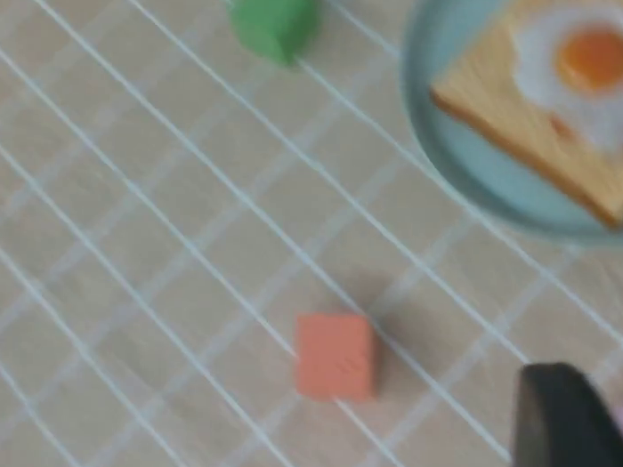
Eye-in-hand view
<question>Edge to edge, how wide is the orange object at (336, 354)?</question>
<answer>0.036 meters</answer>
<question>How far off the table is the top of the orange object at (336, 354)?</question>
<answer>0.034 meters</answer>
